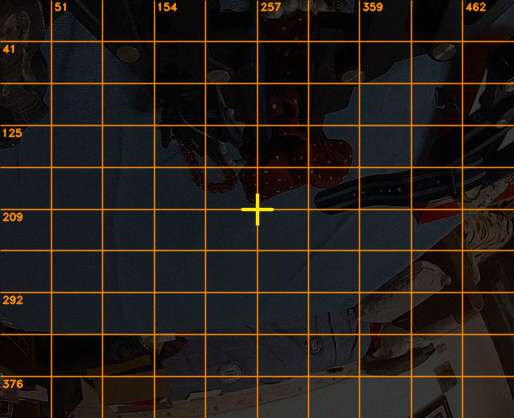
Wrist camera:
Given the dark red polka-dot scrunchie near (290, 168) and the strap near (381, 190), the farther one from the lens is the strap.
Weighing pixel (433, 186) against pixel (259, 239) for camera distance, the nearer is pixel (433, 186).
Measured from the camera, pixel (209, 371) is 55.9 inches away.
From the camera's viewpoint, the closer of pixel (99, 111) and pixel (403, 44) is pixel (403, 44).
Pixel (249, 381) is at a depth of 60.2 inches.
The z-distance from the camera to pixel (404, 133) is 10.2 inches.
